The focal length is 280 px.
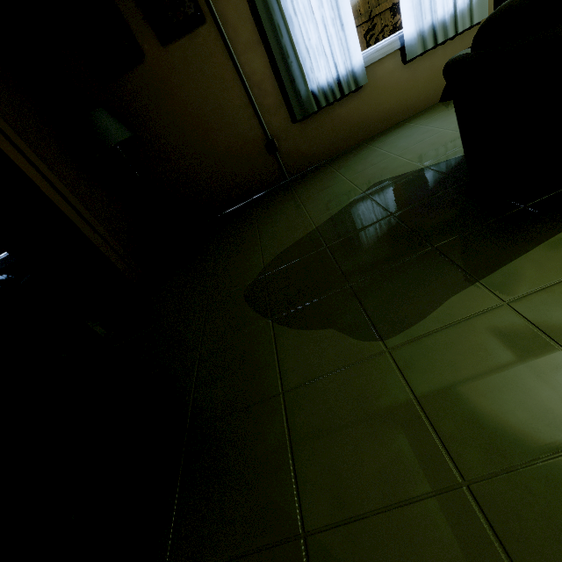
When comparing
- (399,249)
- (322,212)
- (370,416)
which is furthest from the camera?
(322,212)

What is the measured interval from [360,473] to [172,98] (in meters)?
3.59

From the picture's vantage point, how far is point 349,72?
3.02m

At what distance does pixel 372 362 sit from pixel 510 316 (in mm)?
551

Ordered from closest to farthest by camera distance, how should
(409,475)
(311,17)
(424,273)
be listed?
(409,475), (424,273), (311,17)

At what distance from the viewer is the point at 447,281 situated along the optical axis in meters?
1.34

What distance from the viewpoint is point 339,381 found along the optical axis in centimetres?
120

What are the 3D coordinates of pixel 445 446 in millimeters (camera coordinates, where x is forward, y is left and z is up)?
(876, -514, -516)

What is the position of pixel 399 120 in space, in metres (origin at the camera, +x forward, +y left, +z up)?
(3.39, -1.43, 1.93)

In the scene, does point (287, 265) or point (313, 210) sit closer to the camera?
point (287, 265)

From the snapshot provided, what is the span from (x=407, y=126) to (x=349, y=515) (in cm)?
360

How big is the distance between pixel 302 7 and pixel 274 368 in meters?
3.31

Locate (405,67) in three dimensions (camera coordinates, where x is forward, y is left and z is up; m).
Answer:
(3.10, -1.37, 2.36)

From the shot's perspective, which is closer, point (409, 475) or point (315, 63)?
point (409, 475)

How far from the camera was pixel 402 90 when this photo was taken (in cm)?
322

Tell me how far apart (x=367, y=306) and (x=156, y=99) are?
122 inches

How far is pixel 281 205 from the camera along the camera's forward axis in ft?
9.95

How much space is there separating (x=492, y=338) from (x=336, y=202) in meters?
1.73

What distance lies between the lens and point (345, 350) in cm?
130

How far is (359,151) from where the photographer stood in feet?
10.6

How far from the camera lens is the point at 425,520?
30.5 inches

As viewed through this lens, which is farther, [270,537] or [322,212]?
[322,212]

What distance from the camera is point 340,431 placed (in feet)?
3.43
